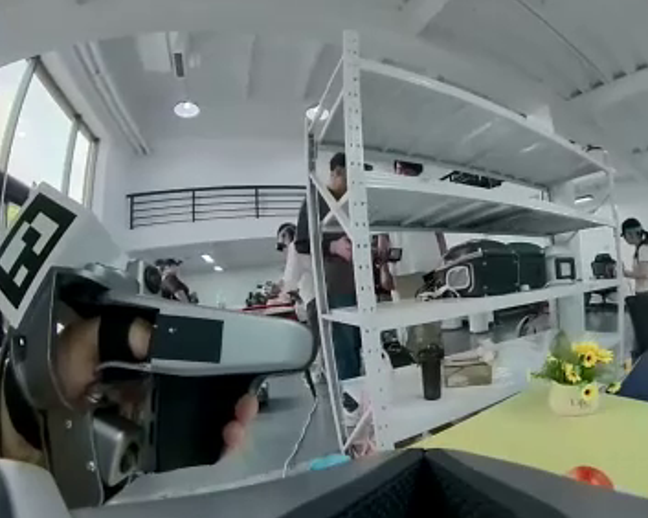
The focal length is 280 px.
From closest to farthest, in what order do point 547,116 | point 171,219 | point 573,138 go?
point 547,116 → point 573,138 → point 171,219

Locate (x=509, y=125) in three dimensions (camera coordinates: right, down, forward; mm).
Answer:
(830, -696, 1111)

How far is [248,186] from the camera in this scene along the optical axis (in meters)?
7.005

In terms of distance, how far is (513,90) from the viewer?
72.20 inches

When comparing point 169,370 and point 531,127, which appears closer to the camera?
point 169,370

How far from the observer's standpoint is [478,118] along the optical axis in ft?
3.624

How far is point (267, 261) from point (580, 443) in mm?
7103

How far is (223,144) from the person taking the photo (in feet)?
22.856

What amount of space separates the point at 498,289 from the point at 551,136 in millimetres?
942

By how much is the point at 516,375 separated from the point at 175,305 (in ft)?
4.230

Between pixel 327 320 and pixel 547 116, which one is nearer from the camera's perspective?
pixel 327 320

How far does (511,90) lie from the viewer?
72.40 inches

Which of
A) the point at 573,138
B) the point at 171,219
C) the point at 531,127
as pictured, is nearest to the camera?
the point at 531,127

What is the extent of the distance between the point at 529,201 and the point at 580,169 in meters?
1.071

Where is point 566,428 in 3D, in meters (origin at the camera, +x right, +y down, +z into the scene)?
(0.483, 0.346, 0.351)

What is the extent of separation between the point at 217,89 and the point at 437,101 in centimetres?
522.7

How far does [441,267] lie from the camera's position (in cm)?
119.8

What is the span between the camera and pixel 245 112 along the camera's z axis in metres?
5.783

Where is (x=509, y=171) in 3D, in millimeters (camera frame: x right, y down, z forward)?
(1254, -688, 1675)

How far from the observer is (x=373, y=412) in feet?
2.400

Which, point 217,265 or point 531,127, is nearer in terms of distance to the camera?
point 531,127

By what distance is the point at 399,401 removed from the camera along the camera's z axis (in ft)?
3.018

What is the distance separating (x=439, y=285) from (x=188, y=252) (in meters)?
7.049
